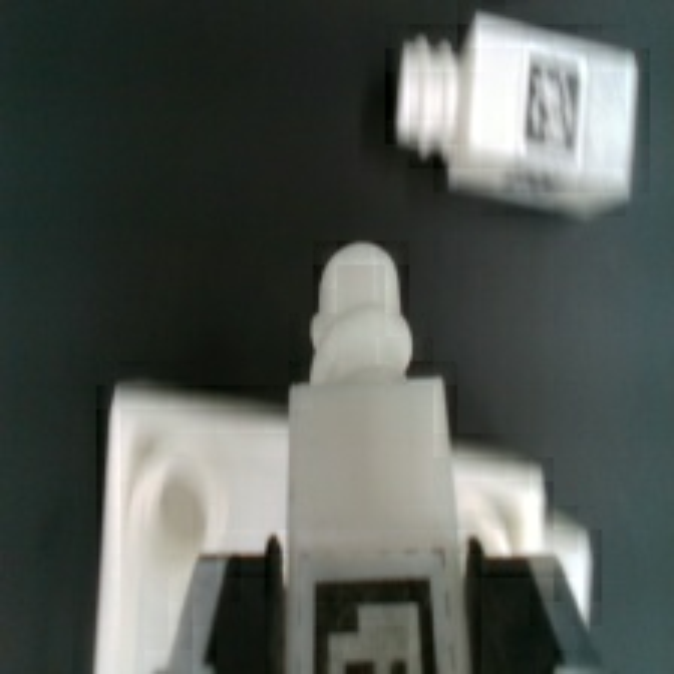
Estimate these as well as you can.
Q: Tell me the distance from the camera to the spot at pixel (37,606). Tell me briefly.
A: The camera is 20.5 cm from the spot at pixel (37,606).
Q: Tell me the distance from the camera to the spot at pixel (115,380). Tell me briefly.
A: The camera is 20.6 cm from the spot at pixel (115,380).
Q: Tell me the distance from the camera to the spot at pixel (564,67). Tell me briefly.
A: The camera is 19.4 cm from the spot at pixel (564,67).
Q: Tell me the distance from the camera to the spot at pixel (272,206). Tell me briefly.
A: The camera is 20.9 cm from the spot at pixel (272,206).
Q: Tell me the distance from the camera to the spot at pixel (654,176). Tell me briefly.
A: The camera is 21.6 cm from the spot at pixel (654,176).
